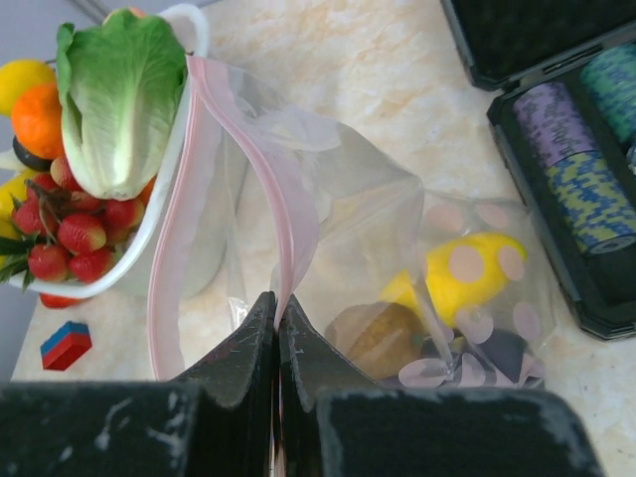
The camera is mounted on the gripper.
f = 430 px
Operator: what depth is the spot at pixel [14, 434] at
I need it in inches. Answer in JSON.
Robot: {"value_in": 1.1}
Operator: What depth does the camera see the spot at pixel [593, 403] at? I need it in inches. Answer in JSON.
Robot: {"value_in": 12.7}
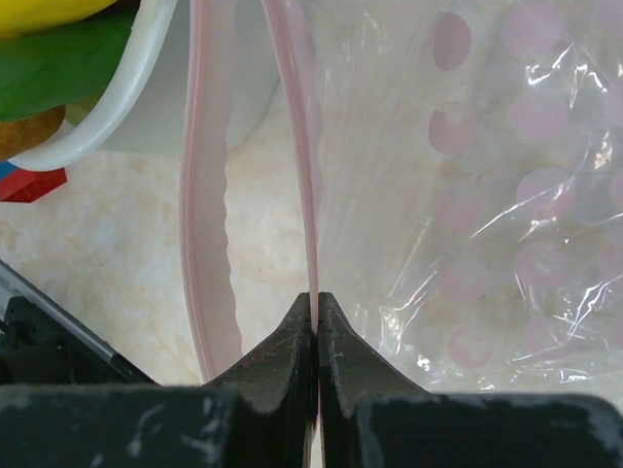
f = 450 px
Operator: what depth is the spot at pixel [102, 264] at
I need it in inches. Answer in JSON.
Robot: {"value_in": 16.9}
Operator: What depth does the camera see the spot at pixel [576, 71] at? I need it in inches. Answer in JSON.
Robot: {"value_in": 9.8}
